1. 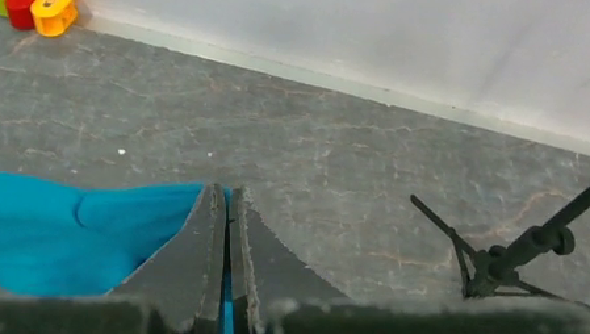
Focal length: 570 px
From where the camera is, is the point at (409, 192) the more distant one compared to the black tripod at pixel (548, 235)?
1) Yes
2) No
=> 1)
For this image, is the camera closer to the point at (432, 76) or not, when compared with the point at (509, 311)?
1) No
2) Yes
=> 1)
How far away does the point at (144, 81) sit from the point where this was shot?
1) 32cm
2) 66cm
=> 2)
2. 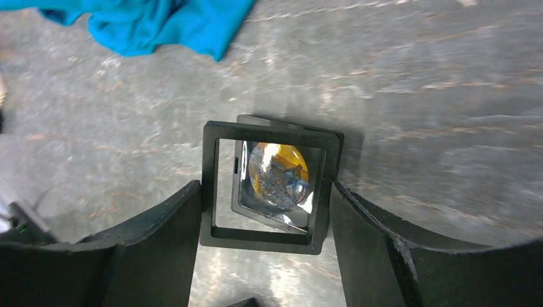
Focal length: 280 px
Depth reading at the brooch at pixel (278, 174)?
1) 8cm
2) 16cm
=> 2)
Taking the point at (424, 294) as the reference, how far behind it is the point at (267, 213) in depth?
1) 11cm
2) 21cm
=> 1)
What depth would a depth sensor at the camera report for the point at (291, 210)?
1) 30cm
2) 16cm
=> 2)
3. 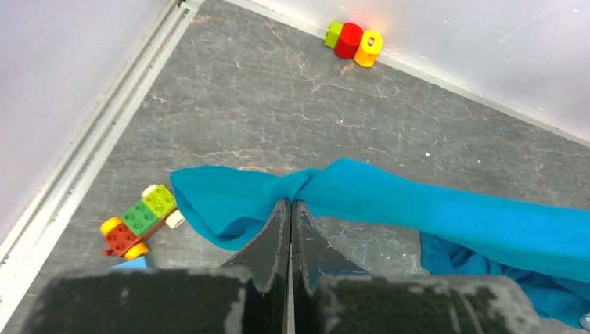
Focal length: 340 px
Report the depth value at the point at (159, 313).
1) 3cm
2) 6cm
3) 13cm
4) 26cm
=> 1)
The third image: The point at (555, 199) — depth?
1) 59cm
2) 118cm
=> 1)
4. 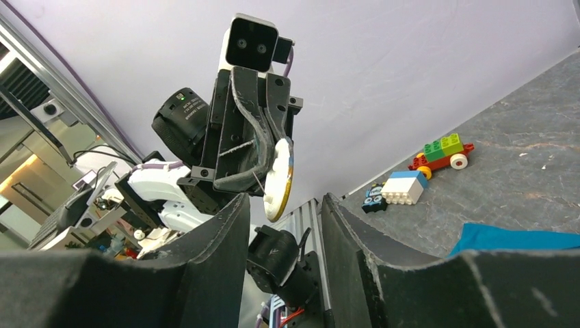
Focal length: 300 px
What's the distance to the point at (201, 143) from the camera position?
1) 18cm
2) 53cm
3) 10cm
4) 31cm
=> 4)
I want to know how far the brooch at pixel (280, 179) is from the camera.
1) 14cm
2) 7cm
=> 1)
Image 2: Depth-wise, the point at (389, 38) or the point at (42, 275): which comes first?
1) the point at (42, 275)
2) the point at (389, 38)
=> 1)
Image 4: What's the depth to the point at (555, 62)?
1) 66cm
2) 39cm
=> 1)
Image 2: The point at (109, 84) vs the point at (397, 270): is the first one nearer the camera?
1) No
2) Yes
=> 1)
